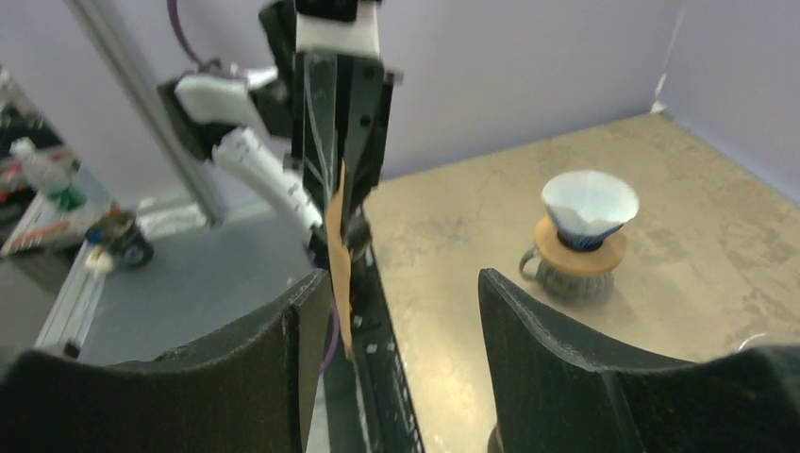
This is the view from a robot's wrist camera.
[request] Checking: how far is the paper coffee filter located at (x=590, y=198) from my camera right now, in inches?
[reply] 20.2 in
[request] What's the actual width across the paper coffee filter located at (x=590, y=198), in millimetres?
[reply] 105 mm
